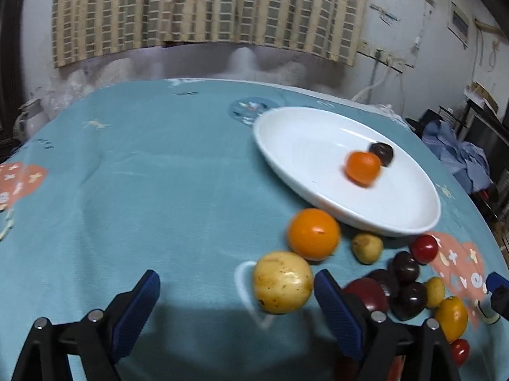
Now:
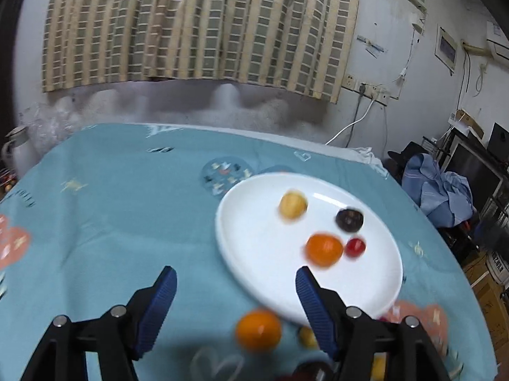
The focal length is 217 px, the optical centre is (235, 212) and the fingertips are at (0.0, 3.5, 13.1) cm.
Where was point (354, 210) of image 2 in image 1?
[385, 143]
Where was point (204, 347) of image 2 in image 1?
[248, 255]
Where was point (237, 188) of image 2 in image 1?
[271, 114]
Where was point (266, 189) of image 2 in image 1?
[298, 119]
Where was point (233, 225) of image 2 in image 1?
[271, 140]
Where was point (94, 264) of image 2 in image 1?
[118, 179]
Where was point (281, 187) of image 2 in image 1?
[312, 119]
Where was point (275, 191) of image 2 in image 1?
[307, 121]
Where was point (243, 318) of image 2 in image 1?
[294, 218]
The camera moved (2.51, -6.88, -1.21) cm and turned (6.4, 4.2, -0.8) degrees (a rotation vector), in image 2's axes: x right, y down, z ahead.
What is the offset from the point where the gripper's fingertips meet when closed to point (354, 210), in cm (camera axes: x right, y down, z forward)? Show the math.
In image 1: (385, 143)
Lens distortion: too large to triangulate
Depth by eye ≈ 30.2 cm
Right of the camera ≈ 18.7 cm
Down from the camera ≈ -0.4 cm
From the fingertips = (right, down, depth) - fingertips = (18.7, -0.4, 30.2) - (0.0, 3.5, 13.1) = (18.7, -3.9, 17.1) cm
Is that point where the fingertips would close? no
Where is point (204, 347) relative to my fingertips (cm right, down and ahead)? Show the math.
In image 1: (248, 255)
Lens distortion: too large to triangulate
Depth by eye ≈ 16.0 cm
Right of the camera ≈ -2.7 cm
Down from the camera ≈ 11.7 cm
From the fingertips = (right, down, depth) - fingertips = (-2.7, 11.7, 16.0) - (0.0, 3.5, 13.1) = (-2.7, 8.2, 2.9) cm
Is that point where the fingertips would close? no
